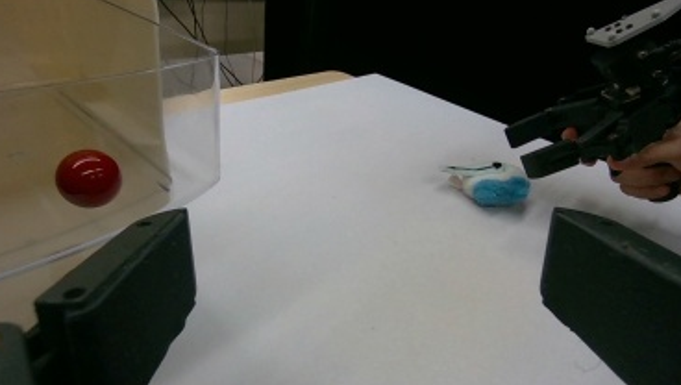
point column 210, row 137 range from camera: 16 centimetres.
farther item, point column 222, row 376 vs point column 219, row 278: Point column 219, row 278.
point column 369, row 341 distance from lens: 25 centimetres.
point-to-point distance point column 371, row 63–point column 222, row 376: 102 centimetres.
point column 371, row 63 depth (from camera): 112 centimetres.
